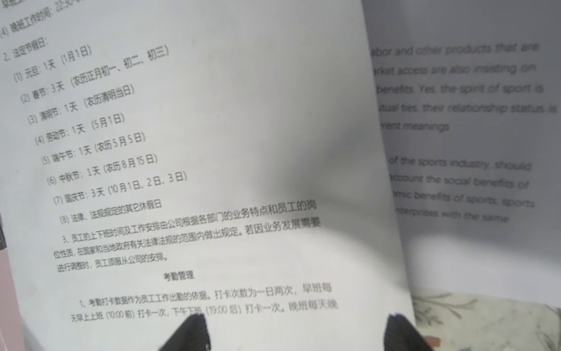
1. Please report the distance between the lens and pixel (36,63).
Depth: 139 mm.
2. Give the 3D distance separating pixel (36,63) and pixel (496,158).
About 194 mm, straight-line.
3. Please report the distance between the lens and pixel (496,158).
It's about 105 mm away.
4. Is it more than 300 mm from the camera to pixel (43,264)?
no
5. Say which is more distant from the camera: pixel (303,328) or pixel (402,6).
Looks like pixel (303,328).
